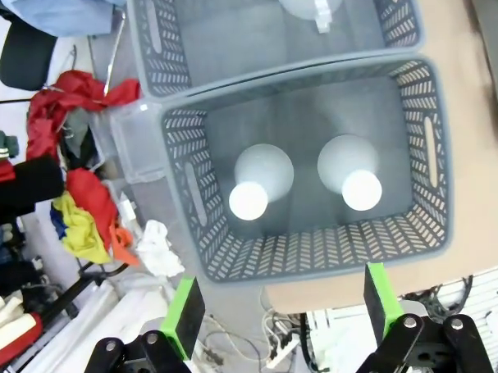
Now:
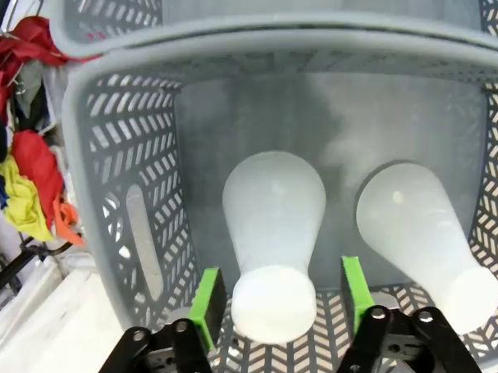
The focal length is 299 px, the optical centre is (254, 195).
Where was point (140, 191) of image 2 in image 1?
[191, 165]
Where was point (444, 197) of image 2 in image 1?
[363, 148]
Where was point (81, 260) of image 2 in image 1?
[137, 280]
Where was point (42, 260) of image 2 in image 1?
[99, 285]
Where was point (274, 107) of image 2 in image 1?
[259, 117]
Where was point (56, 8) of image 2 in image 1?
[143, 81]
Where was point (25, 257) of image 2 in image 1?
[83, 281]
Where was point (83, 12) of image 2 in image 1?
[154, 82]
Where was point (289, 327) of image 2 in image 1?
[259, 202]
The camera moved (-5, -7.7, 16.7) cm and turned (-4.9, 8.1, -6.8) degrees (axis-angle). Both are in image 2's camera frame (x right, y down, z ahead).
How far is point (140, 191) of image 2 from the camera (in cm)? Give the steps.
In image 1: (191, 165)
Lens distortion: too large to triangulate
Depth ≈ 18.2 cm
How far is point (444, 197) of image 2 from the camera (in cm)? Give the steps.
In image 1: (363, 148)
Lens distortion: too large to triangulate
Depth ≈ 19.4 cm
